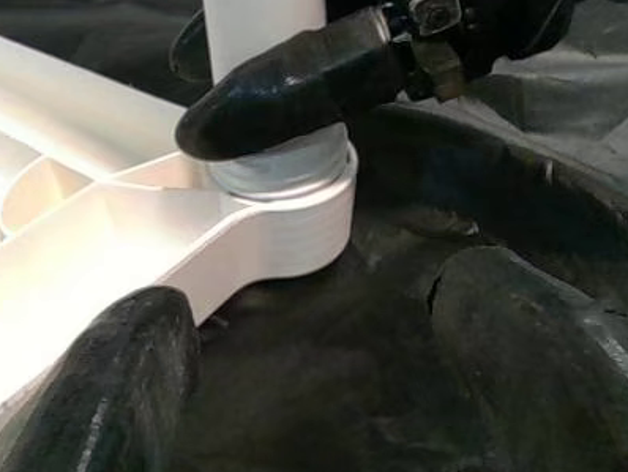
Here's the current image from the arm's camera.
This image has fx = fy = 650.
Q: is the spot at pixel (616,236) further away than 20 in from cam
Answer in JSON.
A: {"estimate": false}
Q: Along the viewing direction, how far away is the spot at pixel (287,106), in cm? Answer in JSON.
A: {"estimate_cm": 17.9}
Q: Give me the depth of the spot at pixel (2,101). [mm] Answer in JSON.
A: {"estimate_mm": 281}
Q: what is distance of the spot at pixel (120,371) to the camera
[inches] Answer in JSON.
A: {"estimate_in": 2.8}
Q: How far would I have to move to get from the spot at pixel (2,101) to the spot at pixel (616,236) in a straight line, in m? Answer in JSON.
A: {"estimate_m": 0.255}
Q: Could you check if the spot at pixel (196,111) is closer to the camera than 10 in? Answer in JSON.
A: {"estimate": true}
